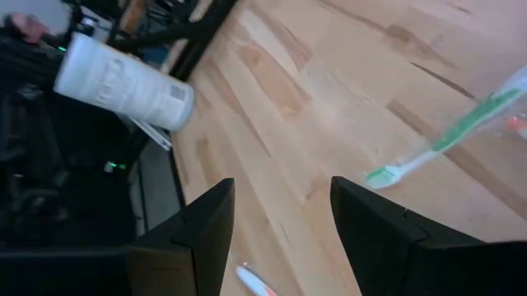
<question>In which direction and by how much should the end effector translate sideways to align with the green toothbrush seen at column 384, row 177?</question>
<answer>Looks like 0.097m right.</answer>
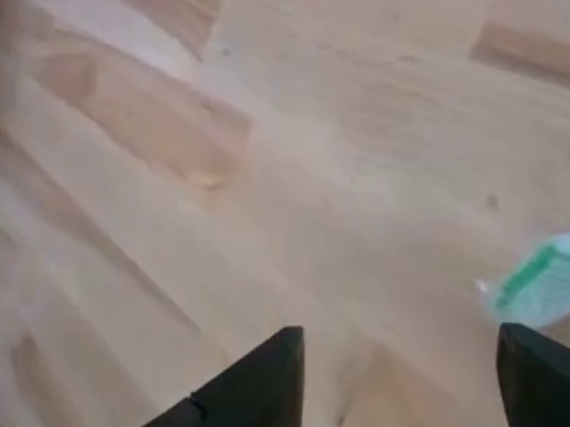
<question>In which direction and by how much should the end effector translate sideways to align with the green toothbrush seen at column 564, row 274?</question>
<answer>Looks like 0.040m right.</answer>
